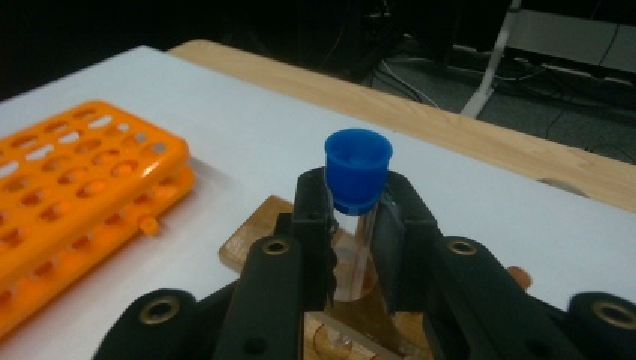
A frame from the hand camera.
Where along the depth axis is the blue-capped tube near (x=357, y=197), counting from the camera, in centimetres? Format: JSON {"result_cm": 7.1}
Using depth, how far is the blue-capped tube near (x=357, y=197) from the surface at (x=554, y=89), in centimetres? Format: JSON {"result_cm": 198.0}
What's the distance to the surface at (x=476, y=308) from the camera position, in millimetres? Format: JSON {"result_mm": 50}
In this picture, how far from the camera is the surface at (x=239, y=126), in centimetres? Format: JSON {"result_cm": 33.0}
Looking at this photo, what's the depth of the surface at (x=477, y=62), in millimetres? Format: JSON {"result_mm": 1829}
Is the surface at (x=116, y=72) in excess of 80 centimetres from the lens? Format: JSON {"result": false}
